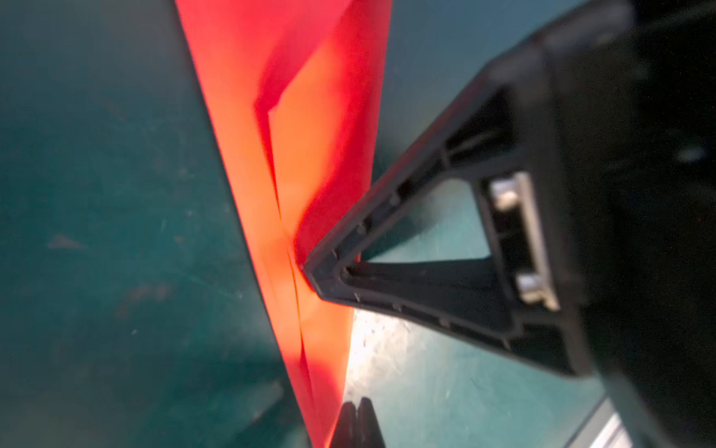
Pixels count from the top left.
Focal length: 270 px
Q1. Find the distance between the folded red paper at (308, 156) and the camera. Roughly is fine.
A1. 10 cm

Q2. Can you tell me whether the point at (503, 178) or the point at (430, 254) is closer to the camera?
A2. the point at (503, 178)

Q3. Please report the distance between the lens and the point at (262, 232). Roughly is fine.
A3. 9 cm

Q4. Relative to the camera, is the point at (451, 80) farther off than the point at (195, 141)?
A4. yes

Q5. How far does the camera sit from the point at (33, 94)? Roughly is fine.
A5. 7 cm

